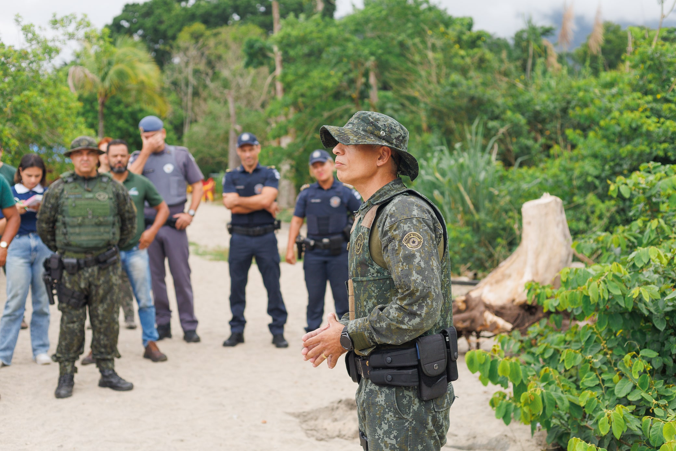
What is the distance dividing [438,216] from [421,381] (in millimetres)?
598

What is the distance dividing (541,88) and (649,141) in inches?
211

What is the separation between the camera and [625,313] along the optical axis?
10.4ft

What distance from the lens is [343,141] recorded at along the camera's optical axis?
206cm

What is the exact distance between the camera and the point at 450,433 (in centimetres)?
398

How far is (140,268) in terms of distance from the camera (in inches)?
215

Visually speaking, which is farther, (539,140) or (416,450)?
(539,140)

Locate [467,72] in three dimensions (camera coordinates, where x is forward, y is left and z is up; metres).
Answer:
(13.93, -3.15, 3.74)

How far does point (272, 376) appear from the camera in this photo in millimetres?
5230

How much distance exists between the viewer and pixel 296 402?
4.62 m

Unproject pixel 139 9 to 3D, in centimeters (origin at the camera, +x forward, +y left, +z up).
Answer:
(4331, 1507, 1636)

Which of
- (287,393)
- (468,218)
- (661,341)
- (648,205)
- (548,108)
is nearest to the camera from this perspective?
(661,341)

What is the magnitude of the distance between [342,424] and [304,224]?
13.8 m

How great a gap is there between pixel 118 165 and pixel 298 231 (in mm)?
1946

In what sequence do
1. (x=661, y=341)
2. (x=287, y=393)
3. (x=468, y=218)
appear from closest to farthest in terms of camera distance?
(x=661, y=341), (x=287, y=393), (x=468, y=218)

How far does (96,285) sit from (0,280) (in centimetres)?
600

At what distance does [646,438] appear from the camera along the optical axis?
109 inches

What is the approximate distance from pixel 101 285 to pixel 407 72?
1291 cm

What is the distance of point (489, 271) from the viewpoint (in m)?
9.01

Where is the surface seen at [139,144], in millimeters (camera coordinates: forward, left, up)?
(33062, 11501, 4665)

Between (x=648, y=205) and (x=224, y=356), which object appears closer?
(x=648, y=205)

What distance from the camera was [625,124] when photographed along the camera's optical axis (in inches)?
284

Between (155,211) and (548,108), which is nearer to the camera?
(155,211)
